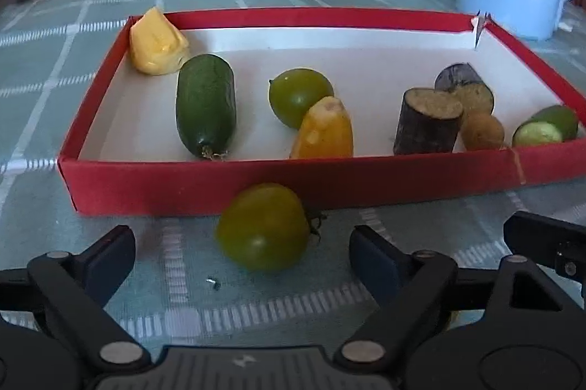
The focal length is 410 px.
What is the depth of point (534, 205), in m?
0.184
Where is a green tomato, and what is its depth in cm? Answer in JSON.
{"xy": [264, 227], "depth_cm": 14.6}
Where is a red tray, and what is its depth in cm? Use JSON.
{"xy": [336, 188], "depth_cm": 17.5}
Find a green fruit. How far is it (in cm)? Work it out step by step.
Position in the image: (300, 95)
Edge pixels: (274, 113), (319, 72)
Apparent size = sqrt((319 - 274)^2 + (113 - 72)^2) = 61 px
Actual size ≈ 3.4 cm
Distance = focal length * actual size / apparent size = 410 * 3.4 / 61 = 22.9 cm
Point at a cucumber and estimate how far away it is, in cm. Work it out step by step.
Position in the image: (205, 103)
Edge pixels: (175, 106), (236, 106)
Apparent size = 236 - 175 = 61 px
Actual size ≈ 3.2 cm
Distance = focal length * actual size / apparent size = 410 * 3.2 / 61 = 21.5 cm
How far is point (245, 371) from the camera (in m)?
0.055
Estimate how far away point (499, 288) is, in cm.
7.3
